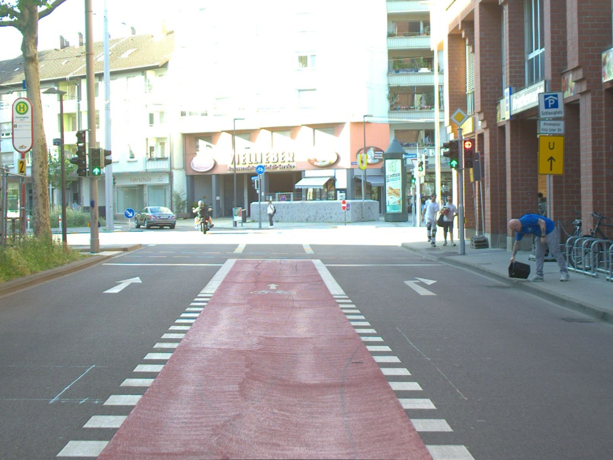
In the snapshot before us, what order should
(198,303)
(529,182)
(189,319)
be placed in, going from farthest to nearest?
(529,182) → (198,303) → (189,319)

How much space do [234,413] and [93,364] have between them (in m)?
3.16

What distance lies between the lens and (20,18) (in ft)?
114

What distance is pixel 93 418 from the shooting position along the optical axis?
30.5ft

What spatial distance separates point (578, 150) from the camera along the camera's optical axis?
3002cm

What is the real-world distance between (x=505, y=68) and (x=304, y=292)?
19.4 metres

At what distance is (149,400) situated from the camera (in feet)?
33.2

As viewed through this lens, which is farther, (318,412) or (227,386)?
(227,386)

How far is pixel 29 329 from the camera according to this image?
1526 cm

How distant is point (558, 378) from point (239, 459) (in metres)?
4.71

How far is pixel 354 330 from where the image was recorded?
16.1m

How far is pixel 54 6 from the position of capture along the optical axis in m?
33.3

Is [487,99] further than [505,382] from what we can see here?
Yes

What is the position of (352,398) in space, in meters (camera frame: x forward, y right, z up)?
(10.41, 0.37, -1.33)

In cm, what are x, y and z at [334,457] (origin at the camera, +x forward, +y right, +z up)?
(798, 17, -137)

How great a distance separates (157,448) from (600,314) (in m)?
11.7

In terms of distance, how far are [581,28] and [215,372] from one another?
59.5 ft

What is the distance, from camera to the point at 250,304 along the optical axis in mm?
19926

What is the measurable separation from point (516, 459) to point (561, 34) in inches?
958

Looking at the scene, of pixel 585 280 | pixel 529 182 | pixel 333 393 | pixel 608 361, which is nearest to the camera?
pixel 333 393

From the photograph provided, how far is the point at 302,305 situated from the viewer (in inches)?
770

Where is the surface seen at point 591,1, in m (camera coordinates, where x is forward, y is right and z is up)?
(26.99, 5.84, 4.65)

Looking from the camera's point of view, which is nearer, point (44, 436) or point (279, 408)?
point (44, 436)
